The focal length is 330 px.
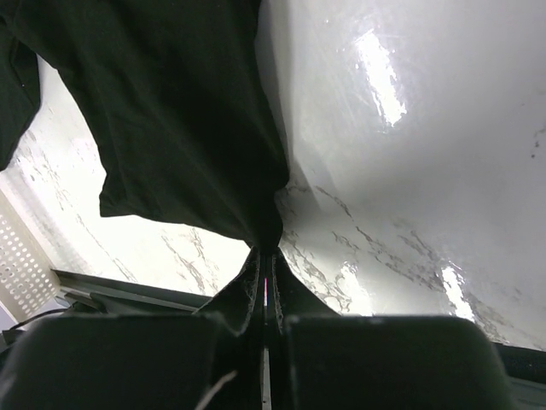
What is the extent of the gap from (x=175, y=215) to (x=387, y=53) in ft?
0.479

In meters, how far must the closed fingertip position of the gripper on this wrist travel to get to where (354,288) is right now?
0.042

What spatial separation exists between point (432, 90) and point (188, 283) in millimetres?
218

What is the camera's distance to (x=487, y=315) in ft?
0.372

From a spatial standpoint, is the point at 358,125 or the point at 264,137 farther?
the point at 264,137

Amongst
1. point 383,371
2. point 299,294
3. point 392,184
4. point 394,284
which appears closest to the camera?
point 383,371

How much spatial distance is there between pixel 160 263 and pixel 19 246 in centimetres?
44.8

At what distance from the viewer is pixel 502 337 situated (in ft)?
0.373

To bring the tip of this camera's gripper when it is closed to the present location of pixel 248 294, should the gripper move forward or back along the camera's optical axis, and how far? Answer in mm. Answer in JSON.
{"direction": "back", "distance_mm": 59}

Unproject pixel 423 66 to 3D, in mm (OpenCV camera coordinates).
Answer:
(40, -36, 86)

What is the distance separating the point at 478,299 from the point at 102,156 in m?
0.218

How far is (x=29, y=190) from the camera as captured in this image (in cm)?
41.2

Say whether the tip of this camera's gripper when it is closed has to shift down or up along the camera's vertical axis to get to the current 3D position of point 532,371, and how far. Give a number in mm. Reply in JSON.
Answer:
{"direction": "down", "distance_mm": 36}

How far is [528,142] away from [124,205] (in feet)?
0.729

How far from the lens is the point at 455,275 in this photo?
0.369 feet

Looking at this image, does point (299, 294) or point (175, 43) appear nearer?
point (299, 294)

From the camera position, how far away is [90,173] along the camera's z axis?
0.265 m

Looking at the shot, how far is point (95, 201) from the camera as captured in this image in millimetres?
287

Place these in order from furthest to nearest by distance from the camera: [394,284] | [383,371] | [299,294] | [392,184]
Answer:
[394,284] > [392,184] > [299,294] > [383,371]

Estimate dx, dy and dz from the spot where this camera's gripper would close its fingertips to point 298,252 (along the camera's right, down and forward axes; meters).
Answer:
(0.014, 0.001, 0.008)

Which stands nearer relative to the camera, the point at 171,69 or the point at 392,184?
the point at 392,184

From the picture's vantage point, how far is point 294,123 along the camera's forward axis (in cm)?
12.1

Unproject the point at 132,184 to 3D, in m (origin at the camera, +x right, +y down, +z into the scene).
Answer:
(-0.084, -0.013, 0.202)

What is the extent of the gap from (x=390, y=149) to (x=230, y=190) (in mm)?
68

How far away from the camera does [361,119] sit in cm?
10.5

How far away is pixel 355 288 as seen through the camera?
5.76 inches

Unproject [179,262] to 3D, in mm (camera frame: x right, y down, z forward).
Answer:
(-68, 42, 245)
